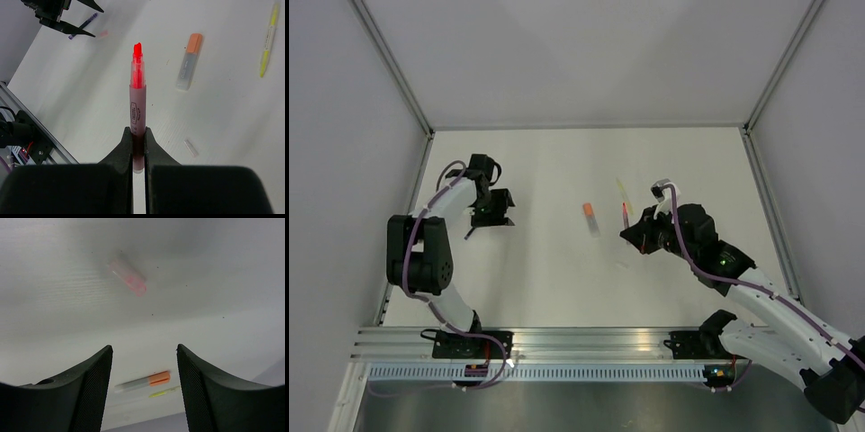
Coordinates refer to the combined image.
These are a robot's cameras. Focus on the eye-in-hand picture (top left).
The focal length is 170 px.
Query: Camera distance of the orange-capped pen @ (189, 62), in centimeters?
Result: It's 33.9 centimeters away.
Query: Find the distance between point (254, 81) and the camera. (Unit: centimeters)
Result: Around 29.4 centimeters.
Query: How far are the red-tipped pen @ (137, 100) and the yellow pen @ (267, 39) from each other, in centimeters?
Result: approx 31.4 centimeters
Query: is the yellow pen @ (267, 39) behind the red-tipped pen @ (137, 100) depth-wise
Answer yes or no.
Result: Yes
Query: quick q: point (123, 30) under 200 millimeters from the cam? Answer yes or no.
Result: No
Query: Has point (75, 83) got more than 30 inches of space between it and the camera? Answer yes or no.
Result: No
